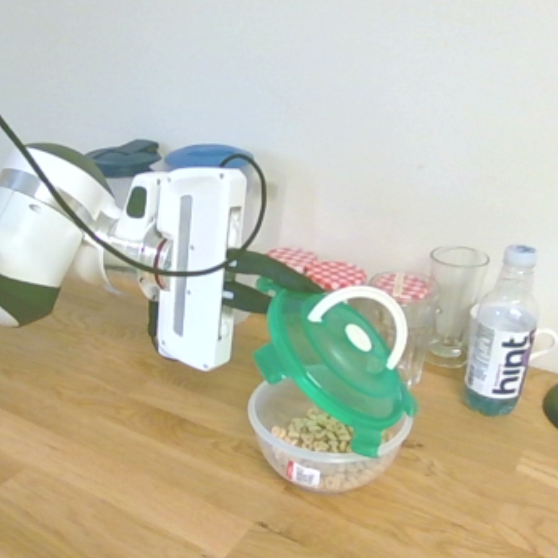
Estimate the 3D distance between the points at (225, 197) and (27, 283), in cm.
19.8
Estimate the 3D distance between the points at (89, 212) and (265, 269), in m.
0.184
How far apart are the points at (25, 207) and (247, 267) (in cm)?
20.9
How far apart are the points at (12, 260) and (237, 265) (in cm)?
20.3
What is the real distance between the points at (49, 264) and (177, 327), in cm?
14.2
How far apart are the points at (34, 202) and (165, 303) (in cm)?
15.9
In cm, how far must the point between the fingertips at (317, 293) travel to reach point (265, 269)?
5.4
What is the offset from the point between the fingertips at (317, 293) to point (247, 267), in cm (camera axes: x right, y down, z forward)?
-6.5, -2.7, 1.6
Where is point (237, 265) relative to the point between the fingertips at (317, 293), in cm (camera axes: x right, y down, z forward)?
-7.5, -2.9, 2.1
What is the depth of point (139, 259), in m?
0.644
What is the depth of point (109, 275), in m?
0.672
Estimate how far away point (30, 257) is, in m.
0.594
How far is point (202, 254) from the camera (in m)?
0.635
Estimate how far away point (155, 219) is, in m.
0.639
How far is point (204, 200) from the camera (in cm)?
61.9
